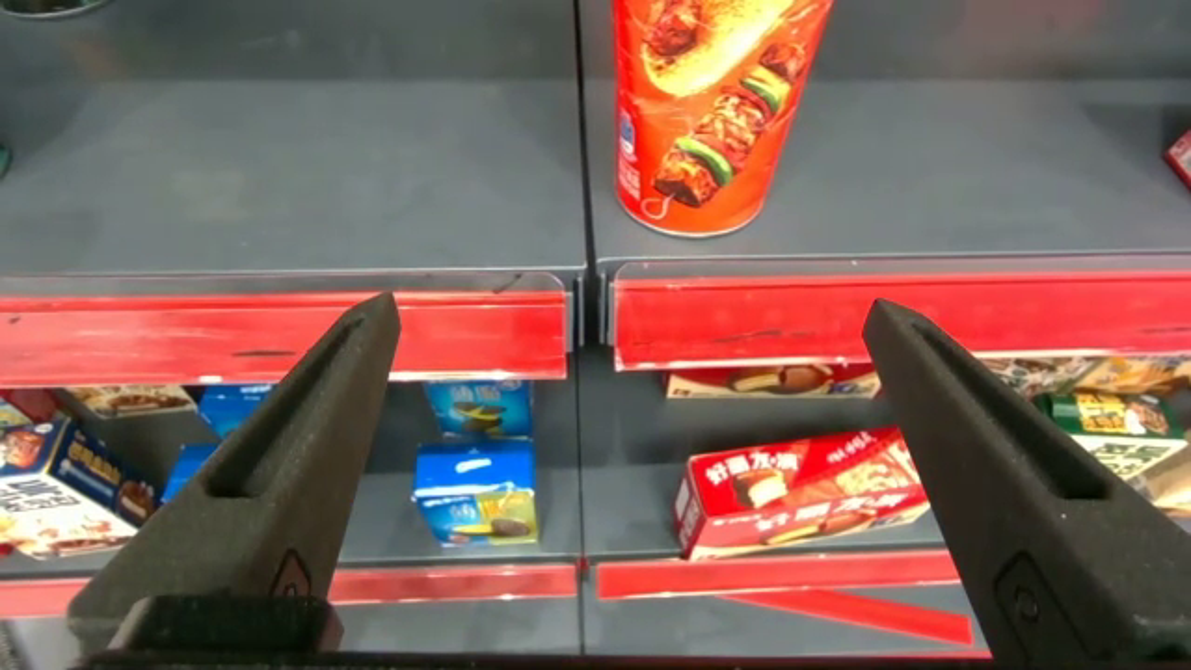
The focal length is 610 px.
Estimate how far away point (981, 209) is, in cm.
26.0
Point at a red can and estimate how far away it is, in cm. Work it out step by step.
Position in the image: (708, 112)
Opposite edges: (618, 118), (793, 118)
Size in the image = 793 − 618 = 175 px
Physical size ≈ 6.2 cm
Distance from the camera = focal length × physical size / size in the image = 610 × 6.2 / 175 = 21.6 cm
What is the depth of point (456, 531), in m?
0.507
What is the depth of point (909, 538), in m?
0.531
